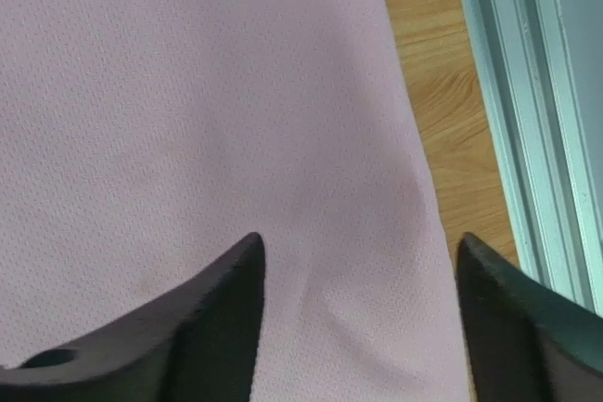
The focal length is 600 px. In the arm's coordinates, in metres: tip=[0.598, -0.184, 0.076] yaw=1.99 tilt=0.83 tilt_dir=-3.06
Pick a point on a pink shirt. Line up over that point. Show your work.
Pink shirt: pixel (59, 86)
Where the gripper would land: (323, 210)
Offset right in the image ≈ -0.071 m
Offset up in the image ≈ 0.038 m
Image right, in the arm's axes = (cos(yaw), sin(yaw)) = (cos(1.99), sin(1.99)) = (-0.407, 0.913)
Image up, in the arm's axes = (-sin(yaw), cos(yaw)) = (-0.913, -0.407)
Move = offset right * image right + offset up * image up = -0.071 * (-0.407, 0.913) + 0.038 * (-0.913, -0.407) = (-0.006, -0.080) m
Target = tip + move = (0.598, -0.184) + (-0.006, -0.080) = (0.592, -0.264) m
Distance to move = sqrt((-0.006)^2 + (-0.080)^2) = 0.080 m
Lined up before moving (within 0.02 m)? 0.080 >= 0.02, so no
